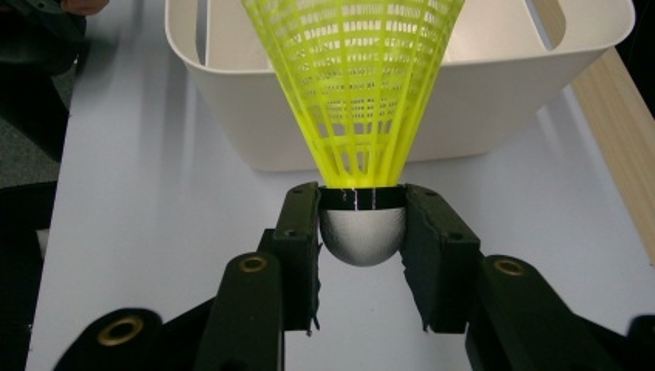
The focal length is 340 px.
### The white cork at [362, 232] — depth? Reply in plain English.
The depth of the white cork at [362, 232] is 94 millimeters.

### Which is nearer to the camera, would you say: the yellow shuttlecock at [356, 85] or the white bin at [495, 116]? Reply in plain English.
In the comparison between the yellow shuttlecock at [356, 85] and the white bin at [495, 116], the closer to the camera is the yellow shuttlecock.

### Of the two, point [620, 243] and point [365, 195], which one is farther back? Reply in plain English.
Given point [620, 243] and point [365, 195], the farther one from the lens is point [620, 243].

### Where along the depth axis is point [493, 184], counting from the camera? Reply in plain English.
The range from the camera to point [493, 184] is 307 millimeters.

